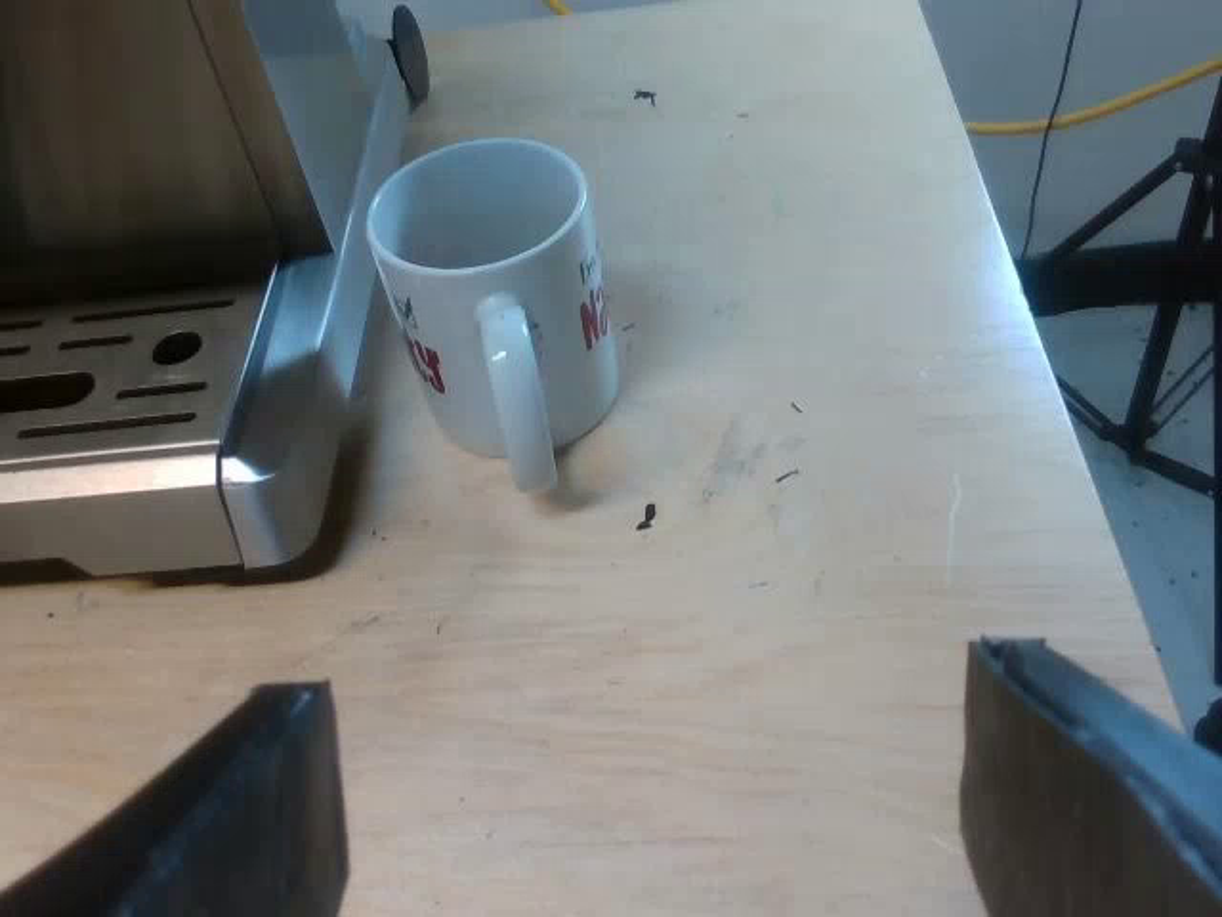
Prompt: The mug at (487, 285) — how wide is it in reality in inches? A rough figure will do.
Response: 3 in

Prompt: Estimate the distance that separates the bench at (762, 631) and the mug at (487, 285). Measure in inches. A rough figure will do.
Response: 6 in

Prompt: Distance of the bench at (762, 631) from the lens in inches? A rough figure will do.
Response: 16 in

Prompt: The mug at (487, 285): how long in inches? A rough figure will do.
Response: 5 in

Prompt: How far is the mug at (487, 285) from where the picture was taken in inches? A rough figure will do.
Response: 16 in

Prompt: Please tell me the depth of the espresso machine at (287, 442) as seen from the camera. Measure in inches. A rough figure will do.
Response: 16 in

